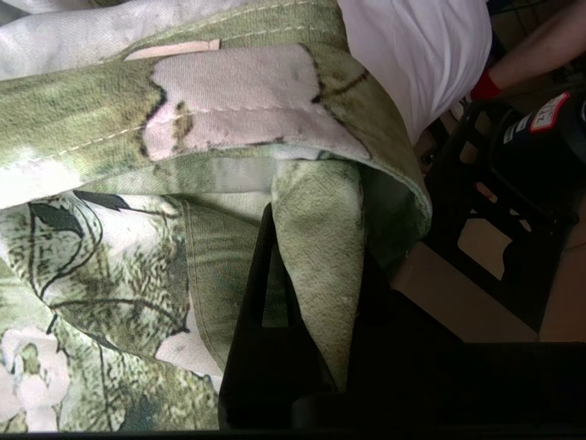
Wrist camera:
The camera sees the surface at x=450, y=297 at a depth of 328 millimeters.
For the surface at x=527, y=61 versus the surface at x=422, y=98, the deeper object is the surface at x=527, y=61.
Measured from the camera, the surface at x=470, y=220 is 377 millimeters away.
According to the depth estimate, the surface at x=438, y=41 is 412 millimeters from the camera.
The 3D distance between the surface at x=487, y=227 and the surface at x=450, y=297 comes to 99 millimeters.
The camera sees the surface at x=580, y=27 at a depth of 1045 millimeters.
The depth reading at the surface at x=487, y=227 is 387 millimeters.
